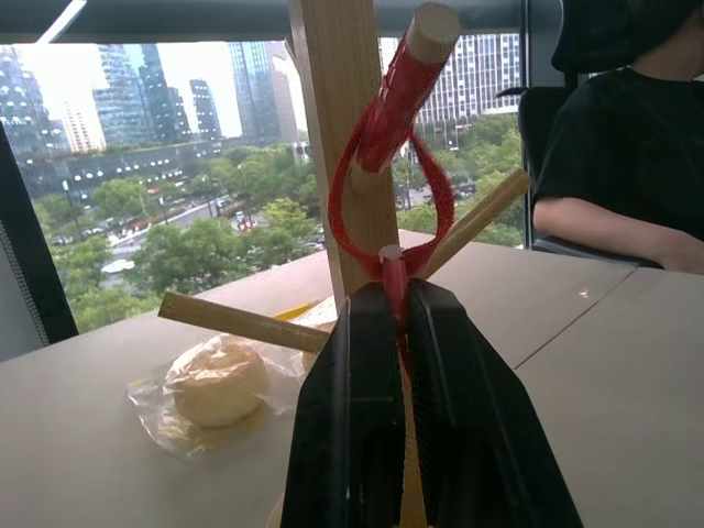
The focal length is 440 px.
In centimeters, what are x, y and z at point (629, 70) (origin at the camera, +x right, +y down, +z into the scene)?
(54.5, -38.3, 84.3)

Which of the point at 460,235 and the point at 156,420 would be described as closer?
the point at 460,235

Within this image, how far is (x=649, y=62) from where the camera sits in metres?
0.845

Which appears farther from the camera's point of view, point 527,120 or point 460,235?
point 527,120

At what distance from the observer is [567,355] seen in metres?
0.341

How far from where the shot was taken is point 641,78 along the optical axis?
83.4 cm

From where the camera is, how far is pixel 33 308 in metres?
0.642

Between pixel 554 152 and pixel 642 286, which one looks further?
pixel 554 152

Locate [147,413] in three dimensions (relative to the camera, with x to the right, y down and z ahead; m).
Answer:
(-0.152, 0.110, 0.320)

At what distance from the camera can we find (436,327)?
73mm

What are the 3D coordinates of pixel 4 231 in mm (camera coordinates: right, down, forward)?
(-496, -48, 612)

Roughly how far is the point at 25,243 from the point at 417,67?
0.753 metres

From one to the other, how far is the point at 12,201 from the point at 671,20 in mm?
1189

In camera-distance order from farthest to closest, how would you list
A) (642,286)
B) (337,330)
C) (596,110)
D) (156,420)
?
(596,110) → (642,286) → (156,420) → (337,330)

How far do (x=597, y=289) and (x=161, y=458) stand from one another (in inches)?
16.70

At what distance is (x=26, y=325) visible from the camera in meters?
0.629

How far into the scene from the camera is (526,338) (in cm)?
37.3

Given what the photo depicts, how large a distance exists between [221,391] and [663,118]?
3.040 ft

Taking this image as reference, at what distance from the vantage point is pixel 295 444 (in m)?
0.061

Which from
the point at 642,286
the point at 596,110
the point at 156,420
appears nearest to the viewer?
the point at 156,420

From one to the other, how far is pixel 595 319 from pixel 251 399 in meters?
0.306

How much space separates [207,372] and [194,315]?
0.231 m

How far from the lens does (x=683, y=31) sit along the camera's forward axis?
2.711 ft
